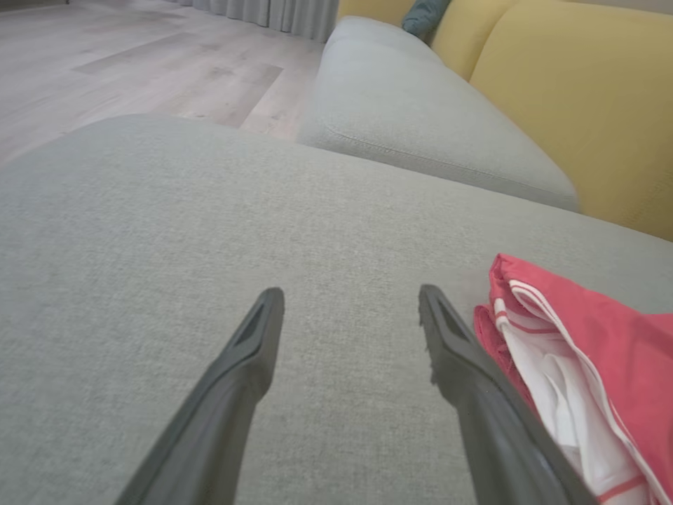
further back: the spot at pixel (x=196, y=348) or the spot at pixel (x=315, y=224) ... The spot at pixel (x=315, y=224)
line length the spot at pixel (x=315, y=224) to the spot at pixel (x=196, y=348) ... 5 in
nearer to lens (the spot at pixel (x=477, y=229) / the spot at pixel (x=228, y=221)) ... The spot at pixel (x=228, y=221)
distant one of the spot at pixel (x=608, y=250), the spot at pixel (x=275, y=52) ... The spot at pixel (x=275, y=52)
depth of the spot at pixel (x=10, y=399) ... 6 in
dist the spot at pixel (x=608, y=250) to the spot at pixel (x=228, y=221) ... 15 in
